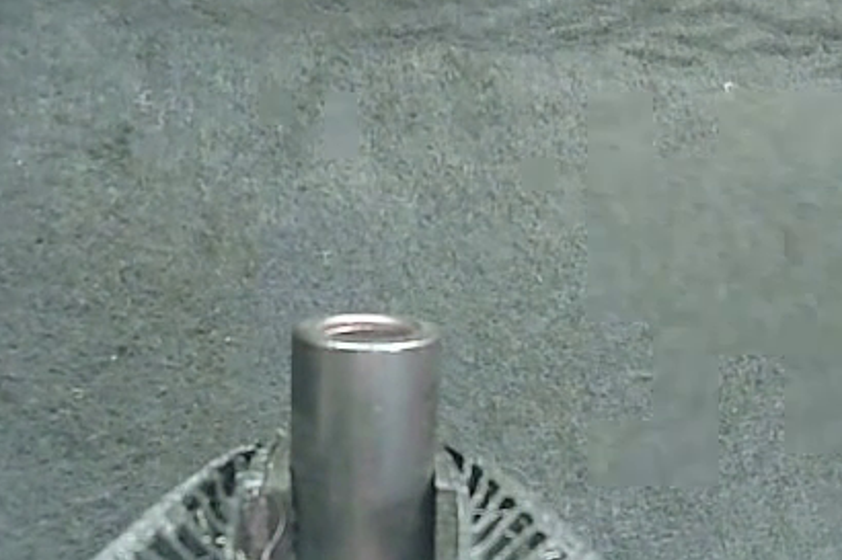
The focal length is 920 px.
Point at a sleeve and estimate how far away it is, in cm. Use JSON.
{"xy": [362, 458], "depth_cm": 11.7}
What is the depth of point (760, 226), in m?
0.200
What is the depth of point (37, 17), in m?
0.164
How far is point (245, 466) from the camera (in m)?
0.121
